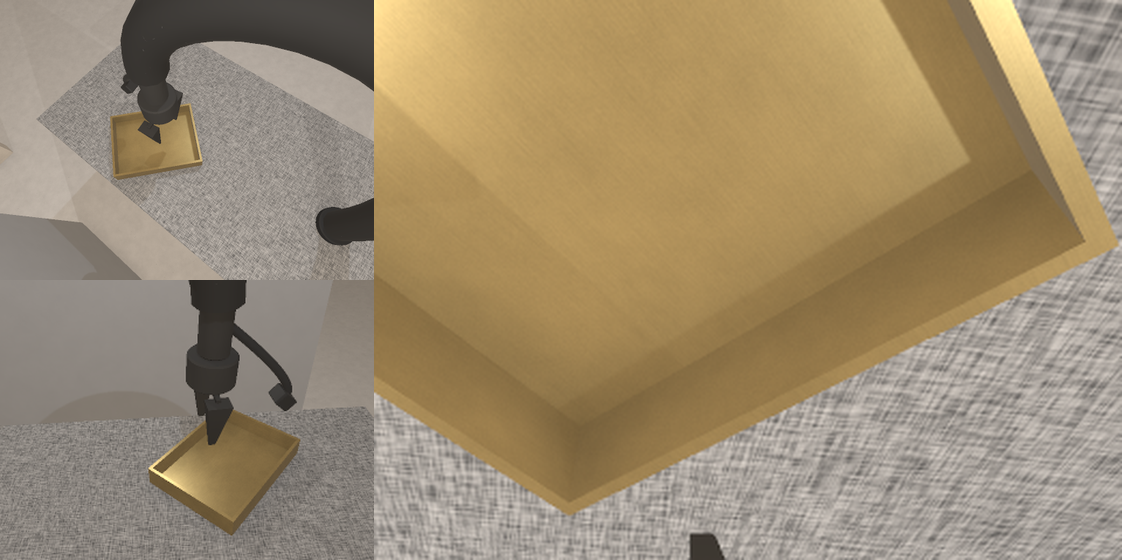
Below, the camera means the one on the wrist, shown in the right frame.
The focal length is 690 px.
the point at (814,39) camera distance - 17.7 centimeters.
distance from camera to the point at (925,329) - 18.8 centimeters.
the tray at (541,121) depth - 18.2 centimeters.
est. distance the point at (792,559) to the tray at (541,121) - 23.9 centimeters.
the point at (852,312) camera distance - 20.6 centimeters.
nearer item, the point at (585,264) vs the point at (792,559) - The point at (585,264).
